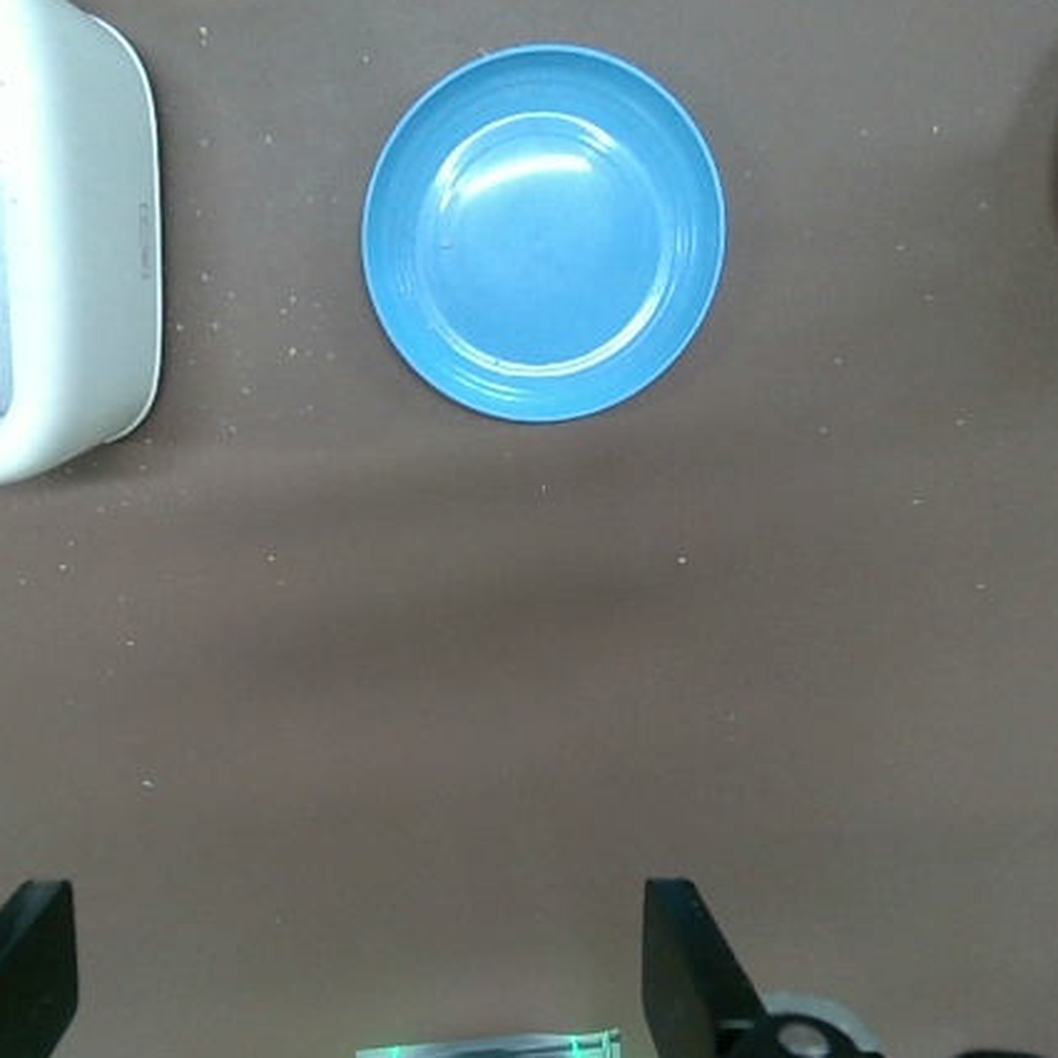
**Question:** Could you tell me whether the blue plate would fit into a gap 0.28 meters wide?
**Answer:** yes

